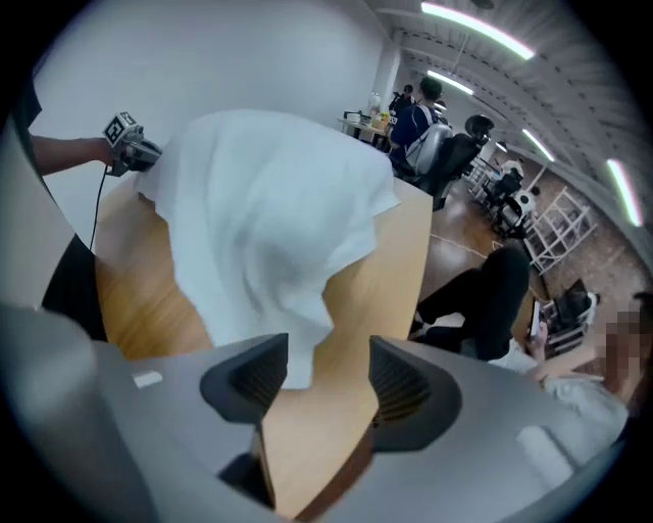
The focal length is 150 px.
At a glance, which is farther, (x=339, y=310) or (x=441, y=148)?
(x=441, y=148)

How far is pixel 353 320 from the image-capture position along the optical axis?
19.7 cm

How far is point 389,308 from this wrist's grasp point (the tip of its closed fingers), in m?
0.14

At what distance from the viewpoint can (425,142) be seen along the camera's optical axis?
0.80 m

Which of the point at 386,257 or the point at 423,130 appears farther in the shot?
the point at 423,130

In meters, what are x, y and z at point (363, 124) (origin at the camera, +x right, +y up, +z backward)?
(0.386, 1.440, -1.277)

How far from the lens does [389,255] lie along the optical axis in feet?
0.88

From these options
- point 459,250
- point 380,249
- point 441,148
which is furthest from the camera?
point 459,250

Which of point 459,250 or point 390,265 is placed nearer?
point 390,265

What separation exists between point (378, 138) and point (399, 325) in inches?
94.89

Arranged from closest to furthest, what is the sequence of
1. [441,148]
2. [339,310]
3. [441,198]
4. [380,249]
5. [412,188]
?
[339,310] < [380,249] < [412,188] < [441,148] < [441,198]

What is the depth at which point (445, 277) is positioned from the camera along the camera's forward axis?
136.3cm

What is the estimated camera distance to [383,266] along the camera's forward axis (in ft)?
0.83

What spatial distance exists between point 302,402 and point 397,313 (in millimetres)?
173

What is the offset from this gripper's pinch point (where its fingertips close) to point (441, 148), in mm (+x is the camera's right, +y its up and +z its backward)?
(799, 830, -666)

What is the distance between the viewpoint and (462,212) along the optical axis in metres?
2.23

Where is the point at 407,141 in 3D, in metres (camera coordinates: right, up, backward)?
(0.631, 0.934, -0.940)

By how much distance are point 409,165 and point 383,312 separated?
127.7cm

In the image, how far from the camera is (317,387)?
14.8 cm

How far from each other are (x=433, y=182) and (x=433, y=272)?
2.855 feet

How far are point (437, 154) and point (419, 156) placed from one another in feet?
0.41

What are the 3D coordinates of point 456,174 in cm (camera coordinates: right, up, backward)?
(106.5, 71.2, -93.6)

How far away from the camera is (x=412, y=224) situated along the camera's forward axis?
33.3 centimetres

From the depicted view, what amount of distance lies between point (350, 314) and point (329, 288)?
47 mm

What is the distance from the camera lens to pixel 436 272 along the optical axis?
4.527 ft
